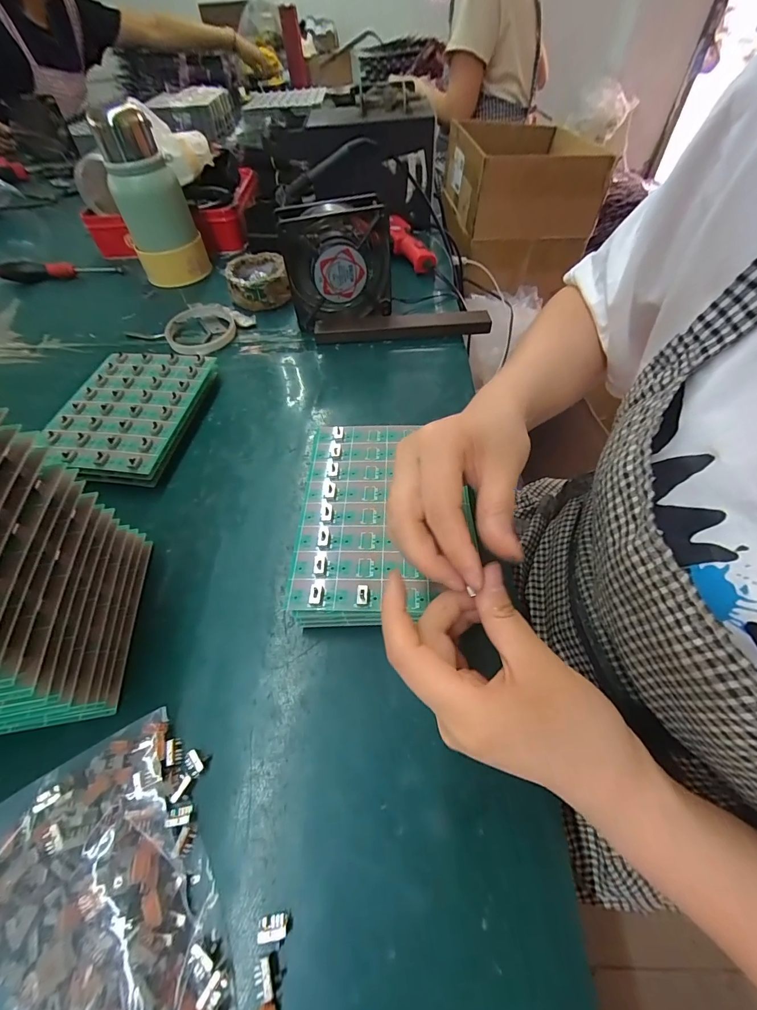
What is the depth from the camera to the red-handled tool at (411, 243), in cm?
58.4
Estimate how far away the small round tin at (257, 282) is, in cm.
52.9
